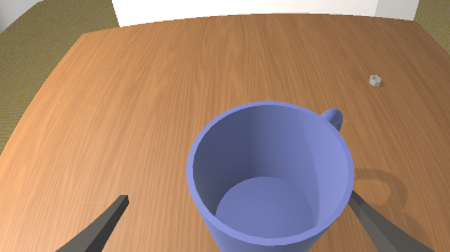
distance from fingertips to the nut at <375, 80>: 0.25 m
